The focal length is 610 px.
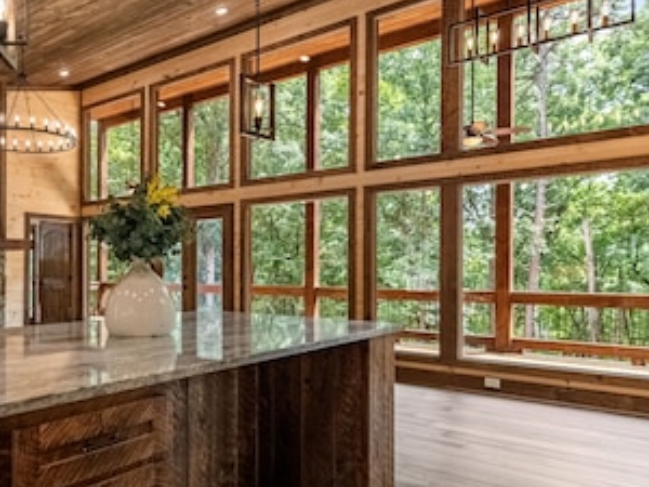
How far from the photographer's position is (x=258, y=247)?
7743mm

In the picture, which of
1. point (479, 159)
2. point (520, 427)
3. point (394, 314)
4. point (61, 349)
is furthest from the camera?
point (394, 314)

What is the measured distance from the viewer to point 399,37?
24.7 feet

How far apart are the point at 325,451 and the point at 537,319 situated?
4795mm

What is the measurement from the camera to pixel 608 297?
6660 millimetres

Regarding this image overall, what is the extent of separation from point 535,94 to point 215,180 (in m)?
3.81

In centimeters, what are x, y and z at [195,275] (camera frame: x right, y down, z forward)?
(-173, 43, 794)

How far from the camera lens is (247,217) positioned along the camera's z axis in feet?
24.9

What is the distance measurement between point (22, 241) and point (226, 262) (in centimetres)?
278

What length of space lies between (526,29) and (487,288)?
3.35m

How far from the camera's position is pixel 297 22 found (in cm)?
703

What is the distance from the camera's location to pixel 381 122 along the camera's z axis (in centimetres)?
693

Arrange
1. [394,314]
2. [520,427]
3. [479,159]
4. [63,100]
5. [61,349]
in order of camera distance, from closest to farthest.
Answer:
[61,349]
[520,427]
[479,159]
[394,314]
[63,100]

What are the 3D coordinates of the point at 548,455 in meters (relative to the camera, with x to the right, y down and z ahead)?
(1.30, 1.30, 4.09)

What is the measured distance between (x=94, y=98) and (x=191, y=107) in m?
1.62

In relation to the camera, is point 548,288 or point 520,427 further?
point 548,288

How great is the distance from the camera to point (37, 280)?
8.24m

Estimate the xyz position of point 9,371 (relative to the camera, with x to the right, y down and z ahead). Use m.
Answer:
(-0.84, 0.34, 1.49)

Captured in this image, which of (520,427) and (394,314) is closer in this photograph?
(520,427)

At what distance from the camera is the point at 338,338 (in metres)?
2.52

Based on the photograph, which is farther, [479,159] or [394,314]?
[394,314]

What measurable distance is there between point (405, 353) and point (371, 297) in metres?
0.65

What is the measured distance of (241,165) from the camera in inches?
300
